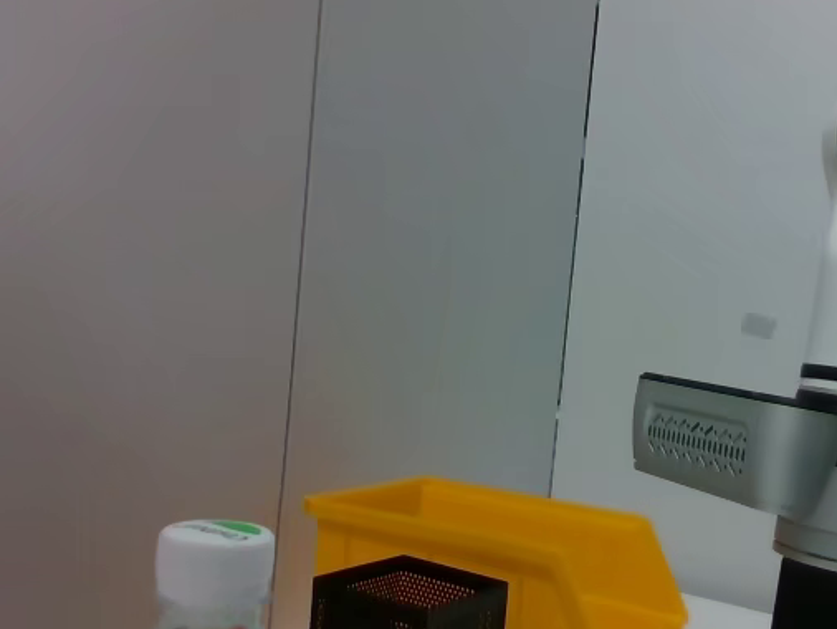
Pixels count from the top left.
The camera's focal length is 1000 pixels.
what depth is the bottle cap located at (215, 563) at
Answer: 0.279m.
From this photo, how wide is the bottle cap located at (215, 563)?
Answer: 0.031m.
